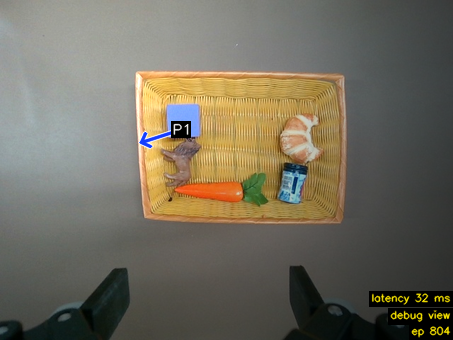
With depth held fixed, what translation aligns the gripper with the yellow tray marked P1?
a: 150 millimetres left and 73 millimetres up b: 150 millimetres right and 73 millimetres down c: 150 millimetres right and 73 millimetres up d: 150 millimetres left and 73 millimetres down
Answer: a: 150 millimetres left and 73 millimetres up
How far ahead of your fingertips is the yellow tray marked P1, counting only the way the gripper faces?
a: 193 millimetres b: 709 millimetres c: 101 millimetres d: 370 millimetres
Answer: d: 370 millimetres
